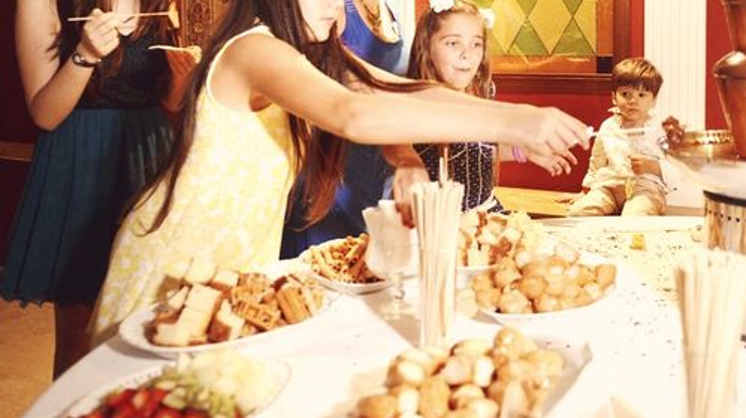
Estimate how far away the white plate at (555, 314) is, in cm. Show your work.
Opposite edges: (474, 320), (615, 294)
True span ≈ 23.9 cm
Apparent span = √((615 − 474)² + (320 − 294)²) = 143 px
Focal length ≈ 880 px
Depth = focal length × true span ÷ apparent span = 880 × 23.9 ÷ 143 = 147.1 cm
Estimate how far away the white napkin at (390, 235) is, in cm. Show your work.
Opposite edges: (388, 200), (393, 278)
True span ≈ 13.8 cm
Apparent span = √((393 − 388)² + (278 − 200)²) = 78 px
Depth = focal length × true span ÷ apparent span = 880 × 13.8 ÷ 78 = 155.7 cm
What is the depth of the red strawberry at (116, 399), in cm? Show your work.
Opposite edges: (104, 404), (133, 390)
True span ≈ 4.1 cm
Apparent span = √((133 − 104)² + (404 − 390)²) = 32 px
Depth = focal length × true span ÷ apparent span = 880 × 4.1 ÷ 32 = 112.7 cm
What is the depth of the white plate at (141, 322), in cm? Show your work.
Opposite edges: (120, 324), (332, 309)
True span ≈ 33.8 cm
Apparent span = √((332 − 120)² + (324 − 309)²) = 213 px
Depth = focal length × true span ÷ apparent span = 880 × 33.8 ÷ 213 = 139.6 cm
